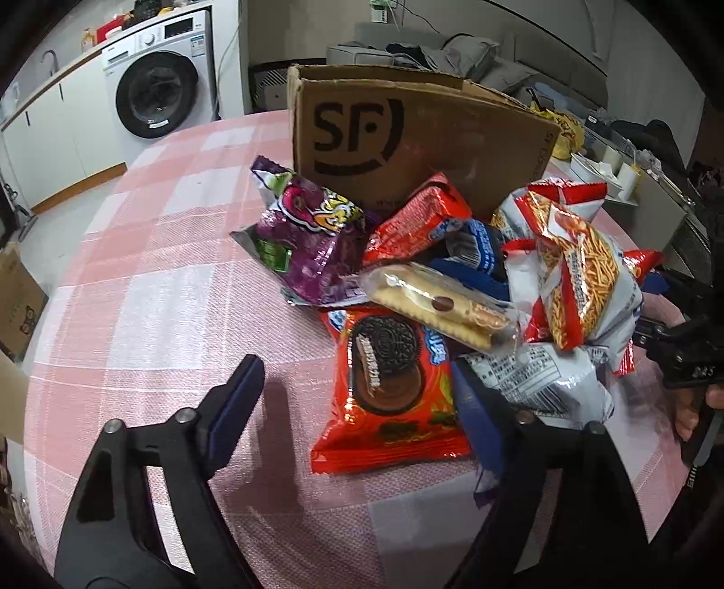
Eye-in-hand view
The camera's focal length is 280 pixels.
In this picture, how far from the camera is the purple bag at 308,241?
(a) 16.6cm
(b) 7.6cm
a
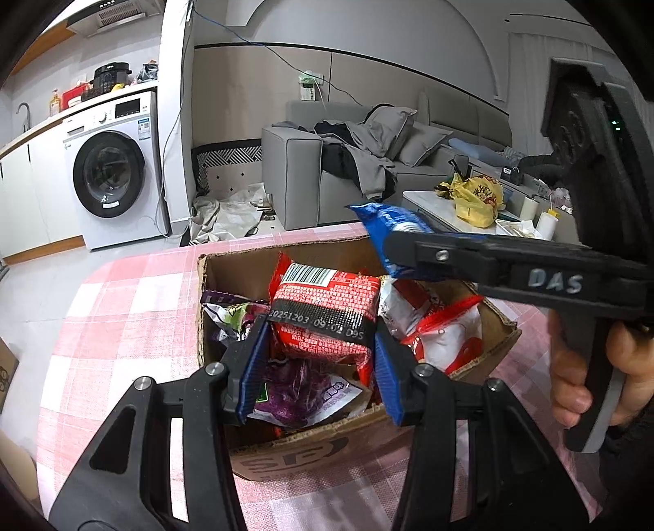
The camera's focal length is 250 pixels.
In this picture, how far from the camera is the pink checked tablecloth at 135,311?
(a) 31.0cm
(b) 16.1cm
(c) 4.4cm
(d) 8.4cm
a
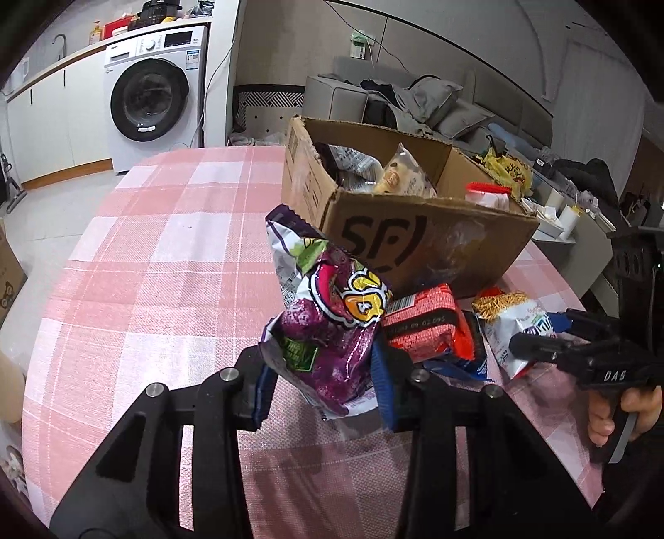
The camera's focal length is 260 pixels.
In this picture, how far from the camera is the cardboard box at 415,233?
(a) 35.0cm
(b) 17.3cm
b
